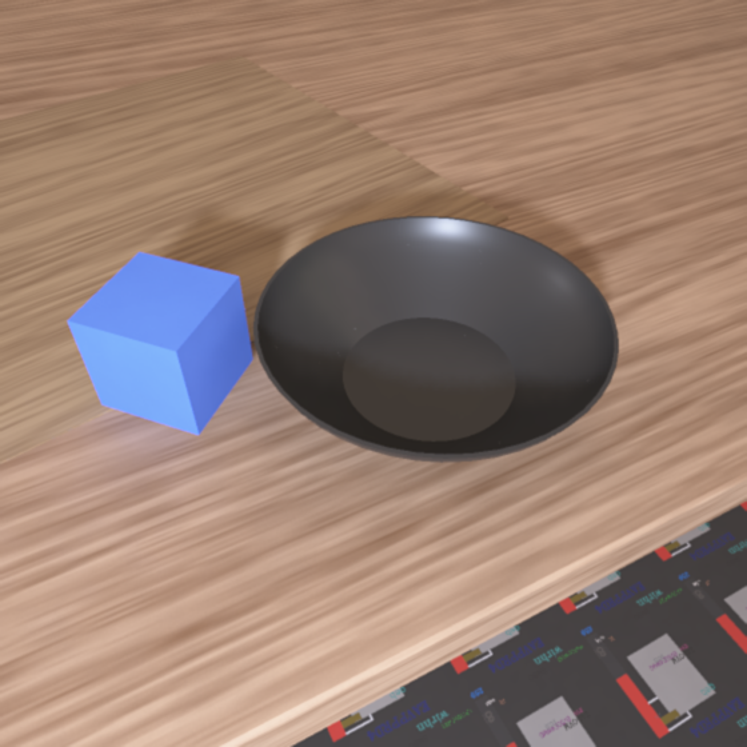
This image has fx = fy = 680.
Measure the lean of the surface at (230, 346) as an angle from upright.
0 deg
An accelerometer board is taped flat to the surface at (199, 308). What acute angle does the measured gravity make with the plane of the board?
89 deg
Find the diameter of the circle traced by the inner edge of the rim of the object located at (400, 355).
0.154 meters
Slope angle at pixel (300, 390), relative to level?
46 deg
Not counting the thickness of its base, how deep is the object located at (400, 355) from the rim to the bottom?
0.037 meters
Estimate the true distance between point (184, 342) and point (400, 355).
0.109 meters
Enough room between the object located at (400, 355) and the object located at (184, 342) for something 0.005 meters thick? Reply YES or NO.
YES
